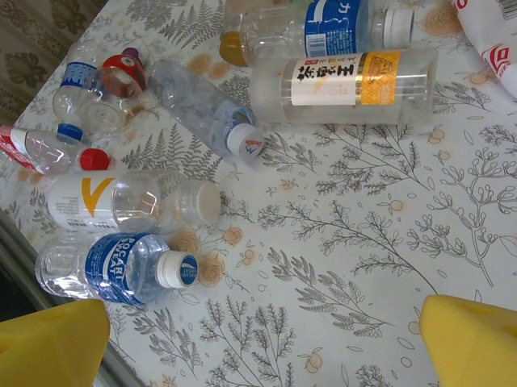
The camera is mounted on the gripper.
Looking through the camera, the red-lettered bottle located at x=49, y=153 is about 41 cm away.
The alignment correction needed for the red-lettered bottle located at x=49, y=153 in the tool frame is 28 cm left and 5 cm down.
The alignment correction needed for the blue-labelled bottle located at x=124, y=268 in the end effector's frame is 11 cm left and 9 cm down.
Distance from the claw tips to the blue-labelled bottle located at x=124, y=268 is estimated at 20 cm.
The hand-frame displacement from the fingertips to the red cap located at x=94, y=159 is 21 cm left, 5 cm down and 30 cm forward.
